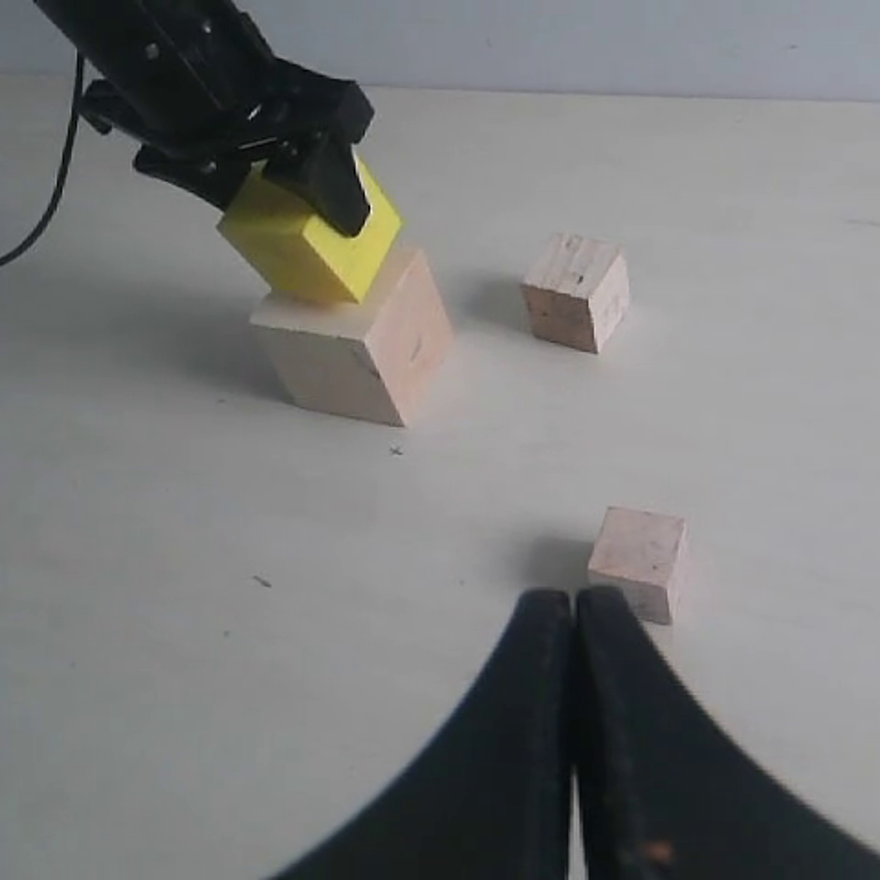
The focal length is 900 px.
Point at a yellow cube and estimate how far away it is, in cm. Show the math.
Location: (268, 224)
Opposite edges: (243, 187), (384, 258)
Size in pixels = √((384 − 243)² + (258 − 187)²) = 158 px
Real size ≈ 8.3 cm
Distance = focal length × real size ÷ size in pixels = 900 × 8.3 ÷ 158 = 47.3 cm
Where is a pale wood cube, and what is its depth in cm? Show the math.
Location: (578, 283)
Opposite edges: (561, 344), (591, 240)
Size in pixels = √((591 − 561)² + (344 − 240)²) = 108 px
Real size ≈ 6.8 cm
Distance = focal length × real size ÷ size in pixels = 900 × 6.8 ÷ 108 = 56.7 cm
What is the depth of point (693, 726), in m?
0.082
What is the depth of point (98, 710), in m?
0.472
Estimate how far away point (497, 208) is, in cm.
68.6
